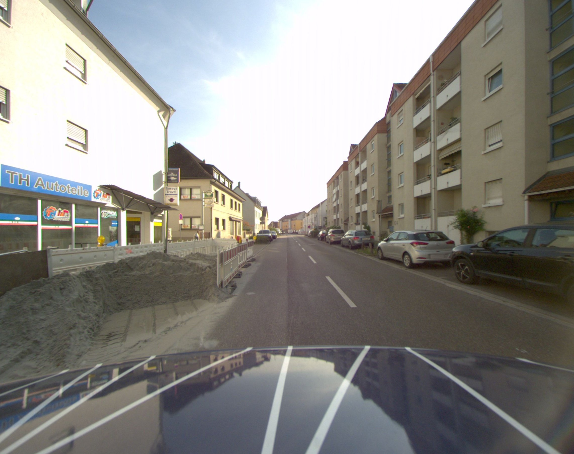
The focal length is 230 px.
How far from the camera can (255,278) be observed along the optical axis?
8148 mm

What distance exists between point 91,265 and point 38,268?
1226 mm

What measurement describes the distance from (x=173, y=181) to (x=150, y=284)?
11.0m

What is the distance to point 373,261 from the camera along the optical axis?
11551 millimetres

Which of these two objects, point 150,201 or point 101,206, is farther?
point 150,201

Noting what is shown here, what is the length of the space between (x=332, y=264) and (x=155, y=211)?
10.3 metres

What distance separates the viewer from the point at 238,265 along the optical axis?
28.0 ft

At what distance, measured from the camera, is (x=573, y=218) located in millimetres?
8924

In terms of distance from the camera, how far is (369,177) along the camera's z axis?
2828 centimetres

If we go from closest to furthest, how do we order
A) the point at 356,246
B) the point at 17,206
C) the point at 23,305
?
1. the point at 23,305
2. the point at 17,206
3. the point at 356,246

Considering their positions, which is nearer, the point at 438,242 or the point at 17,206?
the point at 438,242

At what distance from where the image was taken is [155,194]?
45.2 ft

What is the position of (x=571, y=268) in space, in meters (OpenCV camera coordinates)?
(4.68, 0.68, 3.67)

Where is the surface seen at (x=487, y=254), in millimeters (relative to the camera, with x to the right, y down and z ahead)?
(4803, 652, 5378)

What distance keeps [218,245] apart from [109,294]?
24.4 feet

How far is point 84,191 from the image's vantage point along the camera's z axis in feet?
28.9

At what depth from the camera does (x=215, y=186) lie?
2619 centimetres

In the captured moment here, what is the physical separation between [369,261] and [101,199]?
12.3m

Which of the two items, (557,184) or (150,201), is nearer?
(557,184)

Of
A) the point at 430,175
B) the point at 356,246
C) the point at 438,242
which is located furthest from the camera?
the point at 430,175

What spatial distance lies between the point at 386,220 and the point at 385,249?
16.4 meters

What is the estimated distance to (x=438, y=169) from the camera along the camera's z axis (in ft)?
50.8

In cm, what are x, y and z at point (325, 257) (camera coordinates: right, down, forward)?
(226, 178, 1336)
